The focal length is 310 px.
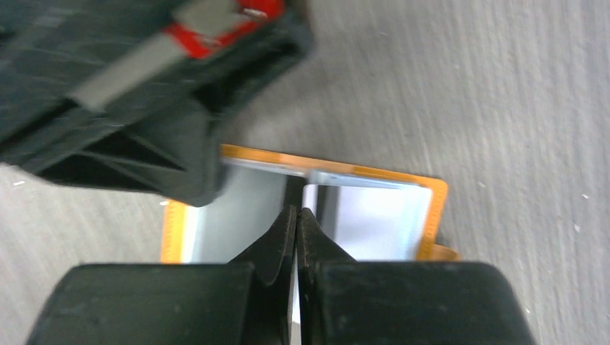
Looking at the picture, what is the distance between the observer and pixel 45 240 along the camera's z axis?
6.94 inches

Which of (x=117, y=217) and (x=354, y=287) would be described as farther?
(x=117, y=217)

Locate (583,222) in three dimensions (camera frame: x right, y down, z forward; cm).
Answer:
(18.3, 3.0, 20.0)

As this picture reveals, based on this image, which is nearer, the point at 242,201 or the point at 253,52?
the point at 253,52

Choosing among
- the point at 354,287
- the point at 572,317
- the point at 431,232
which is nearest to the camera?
the point at 354,287

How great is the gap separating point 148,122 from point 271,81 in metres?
0.05

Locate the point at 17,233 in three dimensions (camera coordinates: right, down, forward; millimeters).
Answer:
(-161, 32, 174)

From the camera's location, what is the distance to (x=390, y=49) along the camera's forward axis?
0.17 metres

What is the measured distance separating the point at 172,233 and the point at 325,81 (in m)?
0.12

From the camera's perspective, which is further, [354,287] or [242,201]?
[242,201]

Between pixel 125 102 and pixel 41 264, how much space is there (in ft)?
0.57

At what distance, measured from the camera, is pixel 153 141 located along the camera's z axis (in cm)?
11.0

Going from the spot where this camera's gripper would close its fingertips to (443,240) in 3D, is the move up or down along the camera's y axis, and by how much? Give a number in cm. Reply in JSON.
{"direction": "down", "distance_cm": 2.2}

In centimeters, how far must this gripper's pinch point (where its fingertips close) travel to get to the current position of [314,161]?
3.9

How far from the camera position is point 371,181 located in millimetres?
169

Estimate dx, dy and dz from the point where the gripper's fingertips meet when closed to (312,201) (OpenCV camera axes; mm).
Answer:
(9, -4, 22)

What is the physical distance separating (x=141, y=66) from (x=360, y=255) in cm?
14.9

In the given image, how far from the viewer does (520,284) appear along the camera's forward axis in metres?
0.21

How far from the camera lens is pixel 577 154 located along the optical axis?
0.19 m

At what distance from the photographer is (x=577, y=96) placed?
0.596ft

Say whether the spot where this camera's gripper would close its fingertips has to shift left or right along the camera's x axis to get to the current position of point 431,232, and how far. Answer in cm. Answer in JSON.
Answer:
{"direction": "right", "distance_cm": 8.3}

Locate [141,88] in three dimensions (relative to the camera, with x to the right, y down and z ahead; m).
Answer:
(-0.033, -0.018, 0.063)

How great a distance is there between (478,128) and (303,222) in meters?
0.13

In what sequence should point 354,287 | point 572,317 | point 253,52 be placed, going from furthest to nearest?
point 572,317, point 253,52, point 354,287

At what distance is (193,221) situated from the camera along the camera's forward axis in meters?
0.18

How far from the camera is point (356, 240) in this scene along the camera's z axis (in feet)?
0.57

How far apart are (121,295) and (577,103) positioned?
0.24 meters
